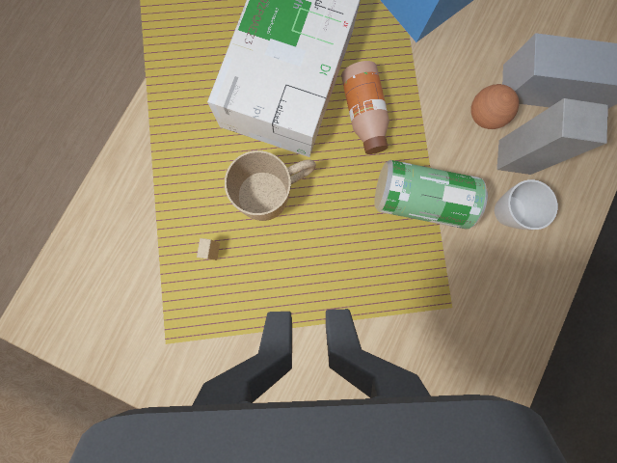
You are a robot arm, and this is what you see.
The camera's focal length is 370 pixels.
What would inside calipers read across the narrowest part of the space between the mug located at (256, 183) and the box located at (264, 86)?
about 0.7 in

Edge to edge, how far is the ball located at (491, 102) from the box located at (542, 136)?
about 0.5 in

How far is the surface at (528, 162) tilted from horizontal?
about 90 degrees

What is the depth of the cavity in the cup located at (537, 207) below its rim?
about 1.8 in

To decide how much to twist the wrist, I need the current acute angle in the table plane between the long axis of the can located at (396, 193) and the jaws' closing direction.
about 13 degrees

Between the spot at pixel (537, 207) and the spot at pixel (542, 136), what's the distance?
about 4.1 in

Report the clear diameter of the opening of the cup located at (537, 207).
about 2.3 in

